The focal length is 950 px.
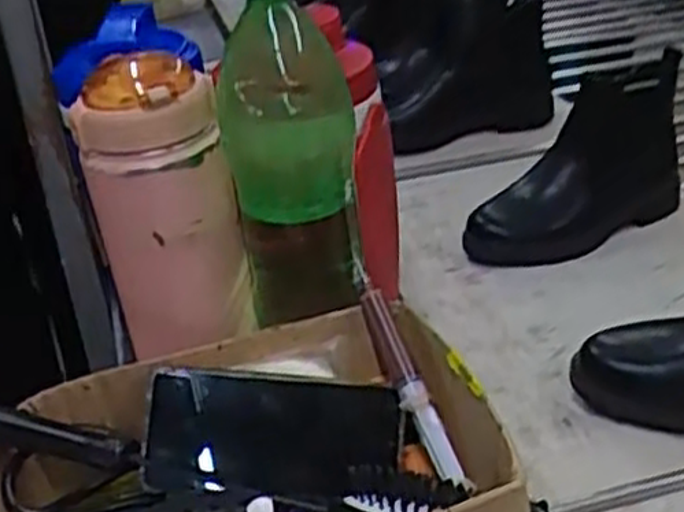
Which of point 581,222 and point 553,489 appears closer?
point 553,489

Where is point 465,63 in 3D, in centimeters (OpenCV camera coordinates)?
(15.6, -24.4, 120.6)

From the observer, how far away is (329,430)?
60.7 centimetres

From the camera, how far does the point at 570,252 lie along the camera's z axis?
0.91m

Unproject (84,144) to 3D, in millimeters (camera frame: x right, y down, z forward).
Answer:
(-162, -70, 598)

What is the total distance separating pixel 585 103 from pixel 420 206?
0.22 m

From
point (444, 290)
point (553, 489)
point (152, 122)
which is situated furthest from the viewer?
point (444, 290)

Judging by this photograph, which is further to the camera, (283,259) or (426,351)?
(283,259)

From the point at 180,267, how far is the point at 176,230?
46mm

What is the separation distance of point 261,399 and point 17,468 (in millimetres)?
152

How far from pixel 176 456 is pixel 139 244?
14.7cm

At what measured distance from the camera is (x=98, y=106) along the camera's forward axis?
0.61 metres

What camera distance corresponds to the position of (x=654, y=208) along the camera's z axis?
0.94 m

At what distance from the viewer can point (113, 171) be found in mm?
604

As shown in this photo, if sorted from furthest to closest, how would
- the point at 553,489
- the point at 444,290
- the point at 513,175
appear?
the point at 513,175 → the point at 444,290 → the point at 553,489

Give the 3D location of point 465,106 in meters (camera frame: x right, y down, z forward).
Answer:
(0.158, -0.192, 1.217)

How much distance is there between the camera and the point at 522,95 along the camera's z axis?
1250mm

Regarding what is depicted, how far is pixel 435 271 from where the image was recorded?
3.032 ft

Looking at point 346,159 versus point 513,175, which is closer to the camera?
point 346,159

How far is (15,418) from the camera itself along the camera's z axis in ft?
1.76

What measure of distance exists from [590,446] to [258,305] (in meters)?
0.26

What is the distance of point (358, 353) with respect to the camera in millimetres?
631

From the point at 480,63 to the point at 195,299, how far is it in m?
0.66
